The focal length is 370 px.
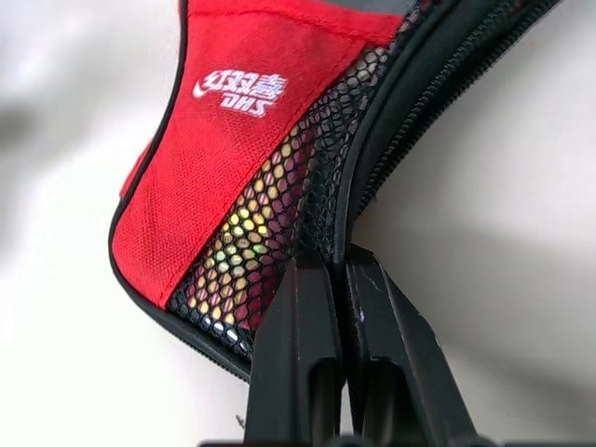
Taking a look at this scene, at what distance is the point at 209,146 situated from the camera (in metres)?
0.121

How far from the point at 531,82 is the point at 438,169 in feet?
0.127

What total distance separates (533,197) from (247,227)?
0.279ft

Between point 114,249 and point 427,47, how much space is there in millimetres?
118

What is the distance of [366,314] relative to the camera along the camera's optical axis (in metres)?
0.068

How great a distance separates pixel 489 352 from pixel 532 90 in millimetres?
81

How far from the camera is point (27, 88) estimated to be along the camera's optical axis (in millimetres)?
229

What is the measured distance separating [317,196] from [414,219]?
0.122ft

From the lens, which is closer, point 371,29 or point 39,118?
point 371,29

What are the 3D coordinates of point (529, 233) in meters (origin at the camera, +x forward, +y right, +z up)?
(0.106, 0.069, -0.003)

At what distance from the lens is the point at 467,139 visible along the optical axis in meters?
0.117

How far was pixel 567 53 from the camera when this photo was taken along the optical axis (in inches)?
4.40

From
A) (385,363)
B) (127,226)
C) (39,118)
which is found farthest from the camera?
(39,118)

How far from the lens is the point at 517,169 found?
0.111 m

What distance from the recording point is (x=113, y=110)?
191 millimetres

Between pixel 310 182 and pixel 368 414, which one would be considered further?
pixel 310 182

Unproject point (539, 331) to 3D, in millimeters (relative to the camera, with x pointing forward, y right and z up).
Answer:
(101, 68, -30)

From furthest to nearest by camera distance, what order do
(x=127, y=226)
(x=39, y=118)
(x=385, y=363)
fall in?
1. (x=39, y=118)
2. (x=127, y=226)
3. (x=385, y=363)

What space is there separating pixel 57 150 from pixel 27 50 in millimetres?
90

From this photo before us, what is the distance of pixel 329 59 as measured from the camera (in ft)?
0.367

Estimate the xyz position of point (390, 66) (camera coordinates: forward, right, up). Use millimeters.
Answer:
(93, 25, 40)

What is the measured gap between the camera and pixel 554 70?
4.42 inches

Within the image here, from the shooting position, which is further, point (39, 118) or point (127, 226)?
point (39, 118)
